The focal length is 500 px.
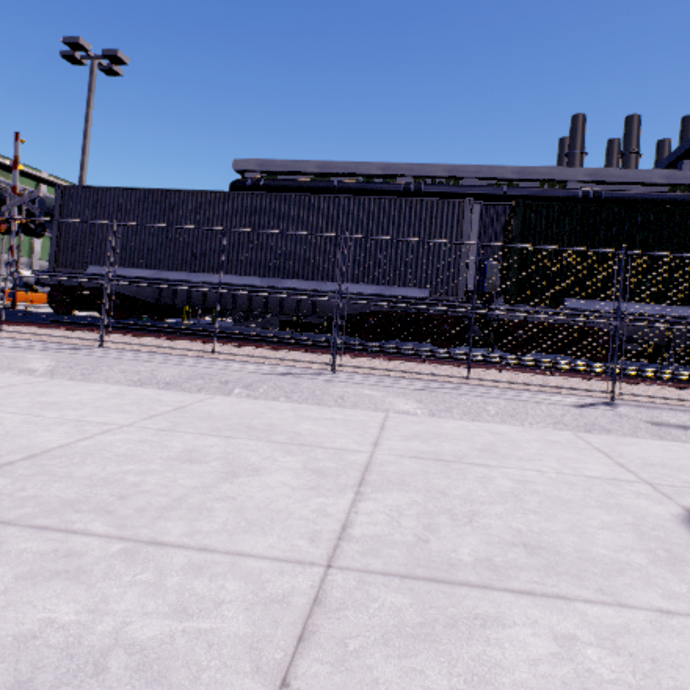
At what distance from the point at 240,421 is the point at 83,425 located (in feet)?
2.78

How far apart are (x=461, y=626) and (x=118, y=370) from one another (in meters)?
6.11

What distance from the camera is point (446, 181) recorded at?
97.7 feet

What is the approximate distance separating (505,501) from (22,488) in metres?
1.77

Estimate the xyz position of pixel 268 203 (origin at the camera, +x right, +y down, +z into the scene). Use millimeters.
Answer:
(-2091, -4016, 13908)

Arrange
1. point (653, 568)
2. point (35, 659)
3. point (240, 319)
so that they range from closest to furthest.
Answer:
point (35, 659) → point (653, 568) → point (240, 319)

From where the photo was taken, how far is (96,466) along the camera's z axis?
2.11m

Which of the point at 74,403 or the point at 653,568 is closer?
the point at 653,568

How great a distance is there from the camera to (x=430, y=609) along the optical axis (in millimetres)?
1229

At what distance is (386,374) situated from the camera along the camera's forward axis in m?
7.97

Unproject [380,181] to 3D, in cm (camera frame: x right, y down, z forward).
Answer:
(230, -1046, 3102)

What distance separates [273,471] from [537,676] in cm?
139

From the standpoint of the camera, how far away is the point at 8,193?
70.3ft

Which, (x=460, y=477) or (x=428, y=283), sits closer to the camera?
(x=460, y=477)

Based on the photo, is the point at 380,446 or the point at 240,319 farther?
the point at 240,319

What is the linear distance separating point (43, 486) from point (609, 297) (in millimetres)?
12710

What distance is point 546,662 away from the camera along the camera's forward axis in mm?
1059

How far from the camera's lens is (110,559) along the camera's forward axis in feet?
4.51

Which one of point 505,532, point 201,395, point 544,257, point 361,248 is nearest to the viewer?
point 505,532

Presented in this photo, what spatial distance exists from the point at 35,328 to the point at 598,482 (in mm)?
10806

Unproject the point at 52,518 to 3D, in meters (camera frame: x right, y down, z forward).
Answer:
(-0.88, 0.51, 1.60)

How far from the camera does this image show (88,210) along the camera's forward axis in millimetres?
15215

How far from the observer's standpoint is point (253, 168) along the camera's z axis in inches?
1252
